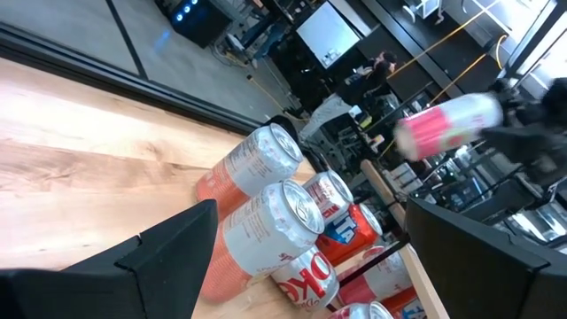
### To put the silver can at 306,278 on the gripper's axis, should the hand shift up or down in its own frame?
down

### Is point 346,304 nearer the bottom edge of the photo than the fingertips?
yes

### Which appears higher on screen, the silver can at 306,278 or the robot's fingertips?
the robot's fingertips

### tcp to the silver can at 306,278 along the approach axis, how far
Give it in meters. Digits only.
0.167

